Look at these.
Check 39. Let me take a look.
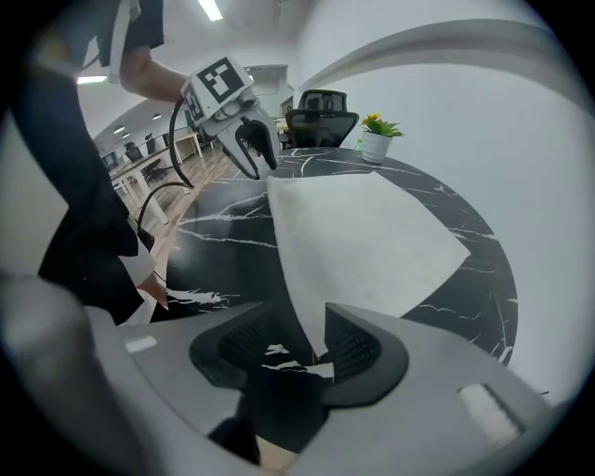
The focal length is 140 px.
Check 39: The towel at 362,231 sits 7.6 in from the camera.
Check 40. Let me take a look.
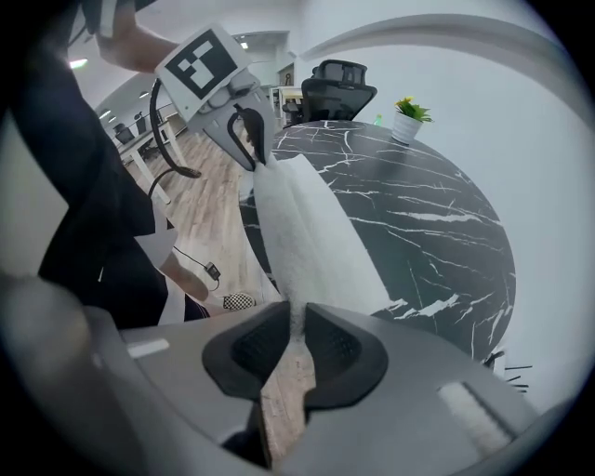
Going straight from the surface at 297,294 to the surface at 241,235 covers 40.1 in.
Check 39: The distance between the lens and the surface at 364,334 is 2.4 in.
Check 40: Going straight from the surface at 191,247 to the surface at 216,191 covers 26.7 in.
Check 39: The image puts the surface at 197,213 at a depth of 9.1 in.
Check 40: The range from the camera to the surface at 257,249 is 6.4 in.
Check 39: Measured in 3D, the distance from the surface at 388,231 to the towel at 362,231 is 1.7 in.
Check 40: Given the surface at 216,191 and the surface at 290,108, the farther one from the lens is the surface at 216,191.
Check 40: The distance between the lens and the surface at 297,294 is 4.5 in.
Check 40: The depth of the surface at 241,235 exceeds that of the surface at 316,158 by 29.3 in.
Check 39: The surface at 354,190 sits 11.0 in from the camera.
